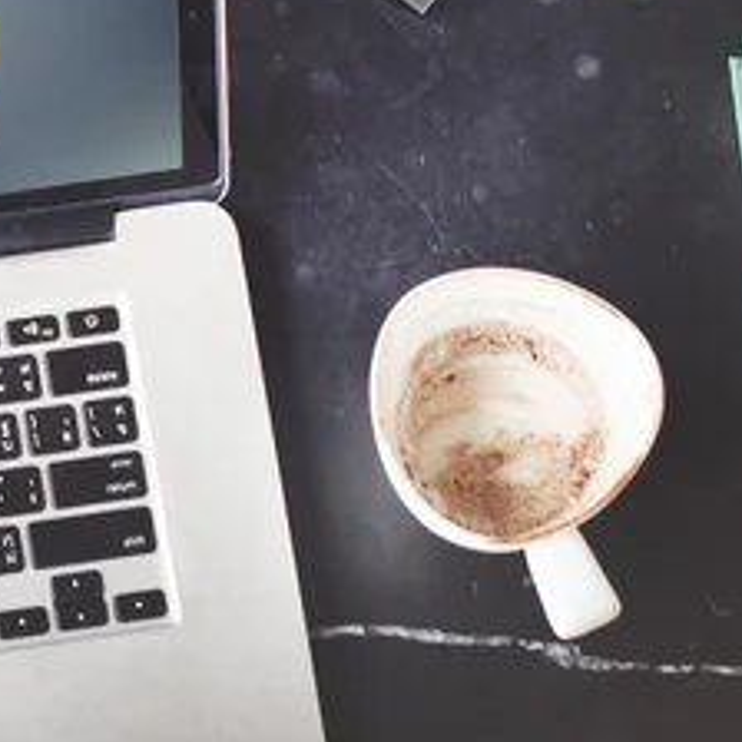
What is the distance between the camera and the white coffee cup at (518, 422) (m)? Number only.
0.978
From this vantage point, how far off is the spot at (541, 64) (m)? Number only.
1.015
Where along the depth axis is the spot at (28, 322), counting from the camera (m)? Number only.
0.971
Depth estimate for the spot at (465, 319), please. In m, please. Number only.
0.958
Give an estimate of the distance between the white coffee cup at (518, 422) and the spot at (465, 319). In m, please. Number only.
0.043
